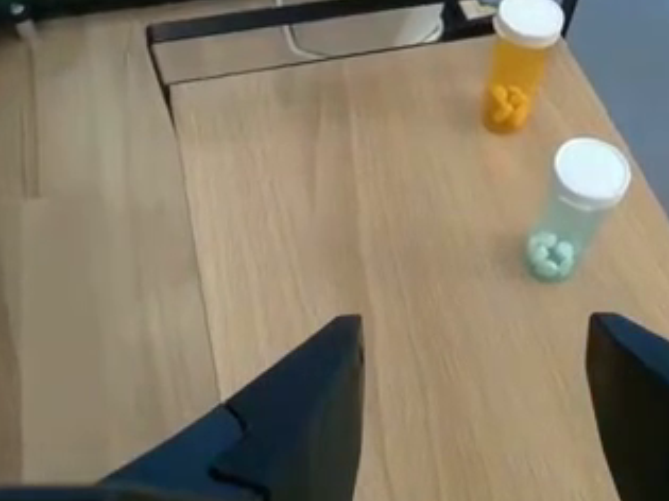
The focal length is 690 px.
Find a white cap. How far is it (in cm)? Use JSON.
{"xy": [527, 20], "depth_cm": 27.1}
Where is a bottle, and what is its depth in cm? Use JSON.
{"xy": [589, 187], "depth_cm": 22.5}
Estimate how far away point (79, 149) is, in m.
0.463
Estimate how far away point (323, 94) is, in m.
0.319
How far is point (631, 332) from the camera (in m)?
0.097
